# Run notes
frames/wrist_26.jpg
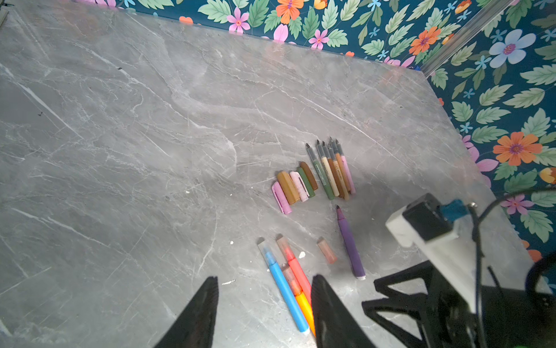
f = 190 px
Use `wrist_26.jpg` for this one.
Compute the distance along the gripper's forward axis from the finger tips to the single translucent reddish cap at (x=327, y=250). 182 millimeters.
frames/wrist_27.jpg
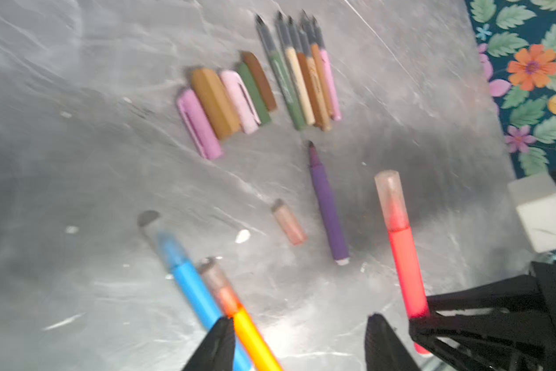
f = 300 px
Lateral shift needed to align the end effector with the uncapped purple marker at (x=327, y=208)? Right by 29 millimeters.
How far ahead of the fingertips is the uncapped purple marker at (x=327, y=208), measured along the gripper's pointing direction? 192 millimeters.
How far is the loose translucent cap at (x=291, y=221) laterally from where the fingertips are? Left by 9 millimeters.
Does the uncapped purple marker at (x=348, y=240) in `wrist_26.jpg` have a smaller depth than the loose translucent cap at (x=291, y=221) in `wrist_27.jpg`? No.
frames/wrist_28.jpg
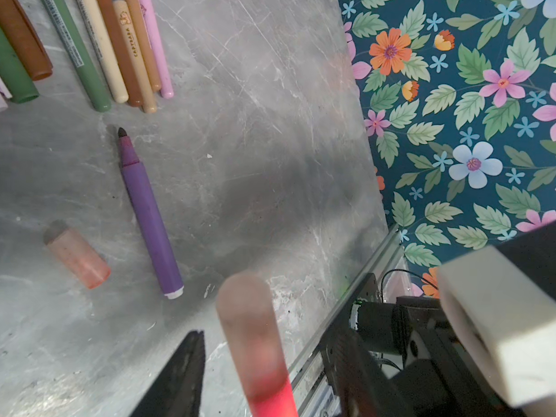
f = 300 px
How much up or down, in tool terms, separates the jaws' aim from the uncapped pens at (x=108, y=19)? Up by 85 millimeters.
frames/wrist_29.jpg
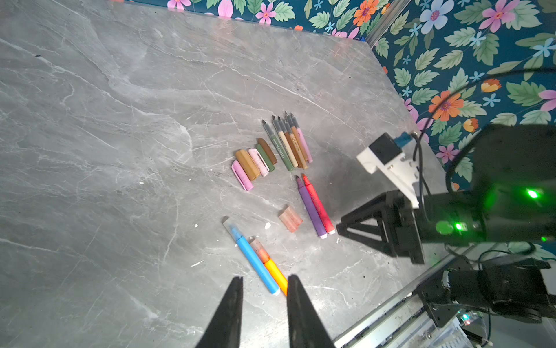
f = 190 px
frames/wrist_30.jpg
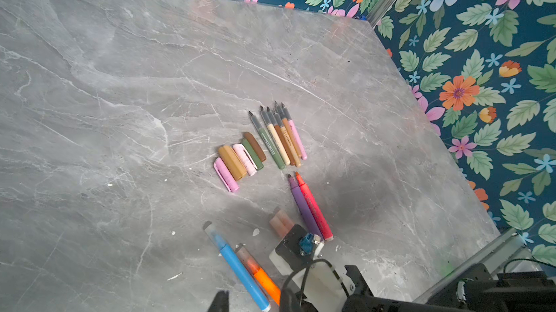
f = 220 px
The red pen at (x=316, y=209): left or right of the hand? Right.
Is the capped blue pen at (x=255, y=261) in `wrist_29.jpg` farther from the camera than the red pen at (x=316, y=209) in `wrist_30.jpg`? No.
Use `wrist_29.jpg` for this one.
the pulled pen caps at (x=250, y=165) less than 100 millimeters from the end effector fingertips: No.
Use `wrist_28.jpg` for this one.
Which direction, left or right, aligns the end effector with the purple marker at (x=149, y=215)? Left.
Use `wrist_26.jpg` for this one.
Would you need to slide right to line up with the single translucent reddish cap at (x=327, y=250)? Yes.
